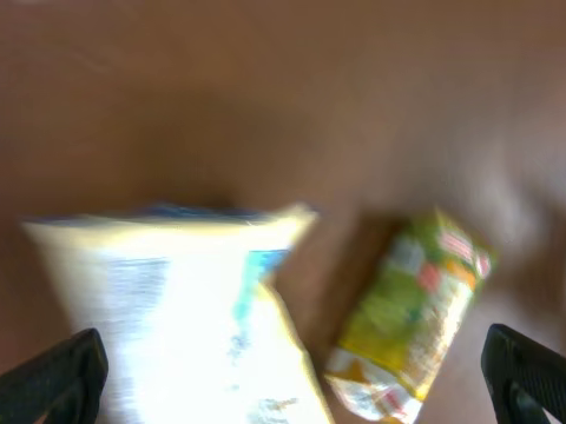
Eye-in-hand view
How far from the camera would you say point [502, 156] is? In meters, please. Round it. Reply in plain English.
=> From the viewpoint of this photo, point [502, 156] is 0.29 metres away.
i need the depth for point [360, 28]
In meters, please. Round it. Reply in plain English.
=> From where the picture was taken, point [360, 28] is about 0.27 metres away.
So how far away from us is point [550, 408] in this picture? In meters, please. Round it. Reply in plain English.
=> Looking through the camera, point [550, 408] is about 0.07 metres away.
Estimate how far from the lens point [414, 186] is. In meters, please. Round it. Reply in plain English.
=> The estimated depth of point [414, 186] from the camera is 0.28 metres.
In this picture, how far from the camera is point [219, 179]? In meters, please. Round it. Reply in plain English.
=> Point [219, 179] lies at roughly 0.25 metres from the camera.
What's the z-distance of point [70, 24] from the camera? In meters, please. Round it. Reply in plain English.
=> Point [70, 24] appears at a camera distance of 0.24 metres.
